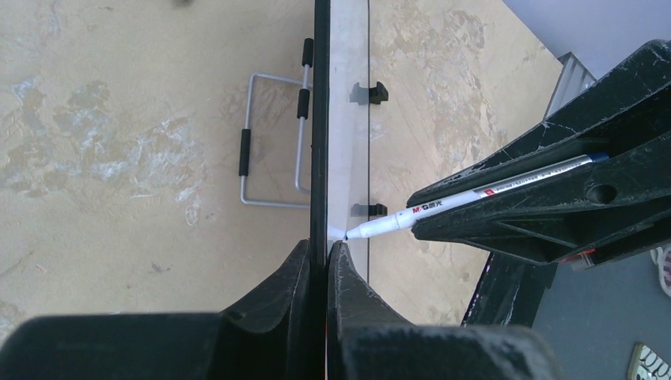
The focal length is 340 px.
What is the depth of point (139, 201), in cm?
33.6
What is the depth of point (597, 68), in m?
0.630
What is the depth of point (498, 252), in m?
0.181
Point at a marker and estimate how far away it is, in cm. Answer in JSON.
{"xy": [399, 221], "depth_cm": 17.4}
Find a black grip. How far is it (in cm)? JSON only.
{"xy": [245, 140], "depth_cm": 38.0}
